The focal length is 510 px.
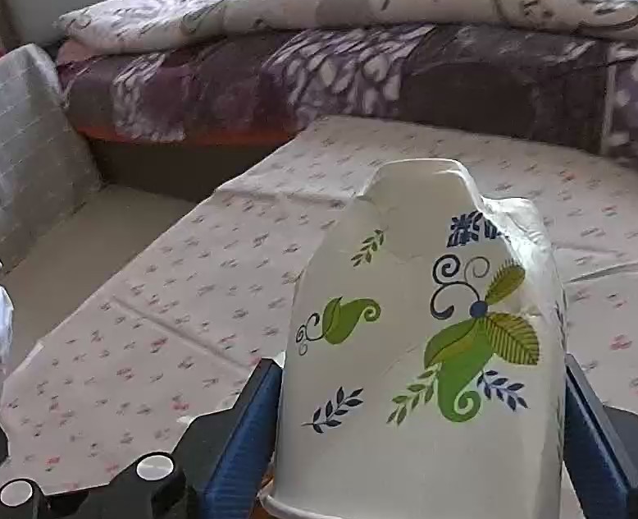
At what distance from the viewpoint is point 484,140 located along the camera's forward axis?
54.8 centimetres

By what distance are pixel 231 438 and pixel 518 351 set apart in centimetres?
5.8

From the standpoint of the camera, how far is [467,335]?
10.0 centimetres

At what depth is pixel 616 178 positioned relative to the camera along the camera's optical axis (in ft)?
1.46

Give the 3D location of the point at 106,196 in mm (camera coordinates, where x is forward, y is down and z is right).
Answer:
(1442, -182, -656)

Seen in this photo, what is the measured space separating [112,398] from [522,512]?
41.2 cm

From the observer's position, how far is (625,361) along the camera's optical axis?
0.29 meters

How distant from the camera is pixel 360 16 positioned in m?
0.73

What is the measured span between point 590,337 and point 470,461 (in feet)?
0.93

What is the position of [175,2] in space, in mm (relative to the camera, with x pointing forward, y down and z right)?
(1518, -851, -523)

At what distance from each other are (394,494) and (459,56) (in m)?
0.60

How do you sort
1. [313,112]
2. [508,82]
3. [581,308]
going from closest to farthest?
[581,308]
[508,82]
[313,112]

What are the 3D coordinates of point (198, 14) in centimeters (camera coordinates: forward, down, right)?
(101.2, -53.1, -28.9)

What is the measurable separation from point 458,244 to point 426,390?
0.111 ft

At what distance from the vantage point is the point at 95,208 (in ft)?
4.62

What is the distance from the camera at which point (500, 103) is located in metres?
0.55

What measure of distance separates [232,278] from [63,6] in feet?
5.29

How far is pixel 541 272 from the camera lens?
101 millimetres

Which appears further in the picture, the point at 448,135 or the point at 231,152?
the point at 231,152

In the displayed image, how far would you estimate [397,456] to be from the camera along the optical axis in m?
0.10

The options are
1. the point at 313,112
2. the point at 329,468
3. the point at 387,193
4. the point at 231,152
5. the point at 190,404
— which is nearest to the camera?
the point at 329,468

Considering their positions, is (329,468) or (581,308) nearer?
(329,468)
